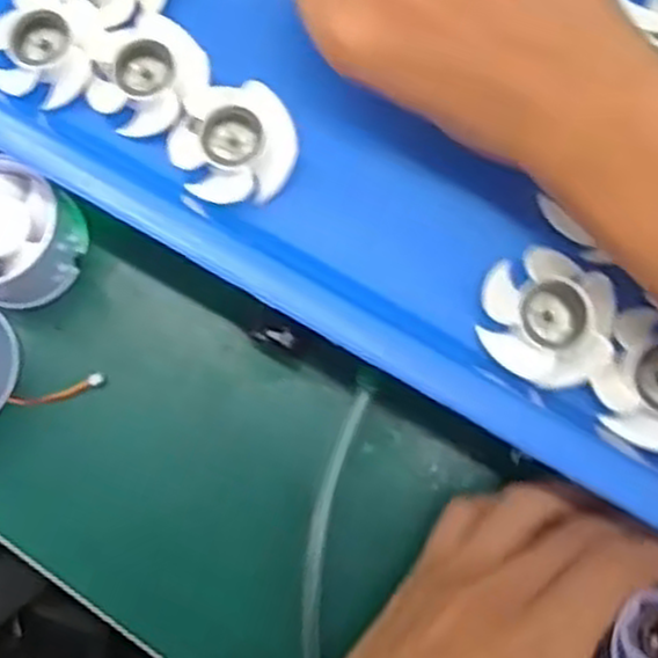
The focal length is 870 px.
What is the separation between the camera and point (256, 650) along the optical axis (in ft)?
1.183

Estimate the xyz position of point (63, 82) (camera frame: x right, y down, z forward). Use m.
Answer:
(-0.099, -0.091, 0.305)

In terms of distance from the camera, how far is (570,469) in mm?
295

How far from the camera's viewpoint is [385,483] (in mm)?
380

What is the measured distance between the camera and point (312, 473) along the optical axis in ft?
1.205

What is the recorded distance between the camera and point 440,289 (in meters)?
0.317

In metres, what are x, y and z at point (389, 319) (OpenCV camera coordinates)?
(0.020, -0.005, 0.305)

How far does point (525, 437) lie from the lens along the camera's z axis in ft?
0.971

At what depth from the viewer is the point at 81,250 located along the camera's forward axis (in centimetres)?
37.1

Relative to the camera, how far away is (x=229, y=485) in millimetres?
375

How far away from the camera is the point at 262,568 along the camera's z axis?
367 millimetres

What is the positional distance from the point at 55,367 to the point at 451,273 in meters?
0.174

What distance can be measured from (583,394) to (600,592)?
2.37 inches

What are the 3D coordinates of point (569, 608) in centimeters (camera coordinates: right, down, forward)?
(7.4, 8.4, 30.4)

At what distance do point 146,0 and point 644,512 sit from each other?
9.54 inches

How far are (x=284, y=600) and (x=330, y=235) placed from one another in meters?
0.143
